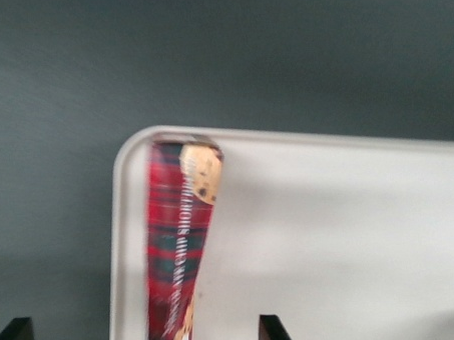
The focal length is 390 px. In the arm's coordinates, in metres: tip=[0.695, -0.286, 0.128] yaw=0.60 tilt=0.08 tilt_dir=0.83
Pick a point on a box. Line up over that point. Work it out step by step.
Box: pixel (179, 250)
Where the gripper would land: (141, 242)
Gap right in the picture ≈ 0.021 m
Gap up in the picture ≈ 0.013 m (measured parallel to the ground, though from here the point appears below the landing spot)
Picture right, in the arm's axes = (cos(yaw), sin(yaw)) = (cos(0.60), sin(0.60)) = (0.825, 0.565)
Picture up, in the arm's axes = (-sin(yaw), cos(yaw)) = (-0.565, 0.825)
Move = gap right × picture right + gap up × picture up = 0.021 × (0.825, 0.565) + 0.013 × (-0.565, 0.825) = (0.010, 0.023) m
Target = tip + move = (0.695, -0.286) + (0.010, 0.023) = (0.705, -0.263) m
Distance to move = √(0.010² + 0.023²) = 0.025 m
Already lined up (within 0.02 m)? 0.025 ≥ 0.02, so no
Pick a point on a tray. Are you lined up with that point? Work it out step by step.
Tray: pixel (330, 280)
Where the gripper would land: (141, 242)
Gap right in the picture ≈ 0.145 m
Gap up in the picture ≈ -0.036 m
Picture right, in the arm's axes = (cos(yaw), sin(yaw)) = (cos(0.60), sin(0.60)) = (0.825, 0.565)
Picture up, in the arm's axes = (-sin(yaw), cos(yaw)) = (-0.565, 0.825)
Move = gap right × picture right + gap up × picture up = 0.145 × (0.825, 0.565) + (-0.036) × (-0.565, 0.825) = (0.140, 0.052) m
Target = tip + move = (0.695, -0.286) + (0.140, 0.052) = (0.835, -0.234) m
Distance to move = √(0.140² + 0.052²) = 0.149 m
Lined up (within 0.02 m)? 0.149 ≥ 0.02, so no
